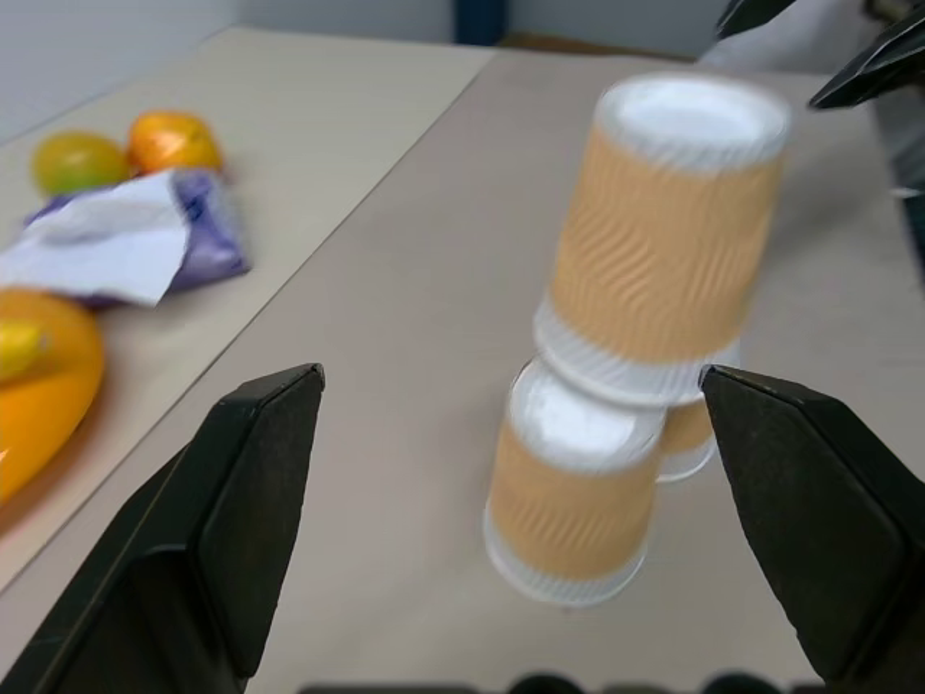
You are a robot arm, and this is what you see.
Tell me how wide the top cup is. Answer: Approx. 2.2 in
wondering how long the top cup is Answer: Approx. 3.8 in
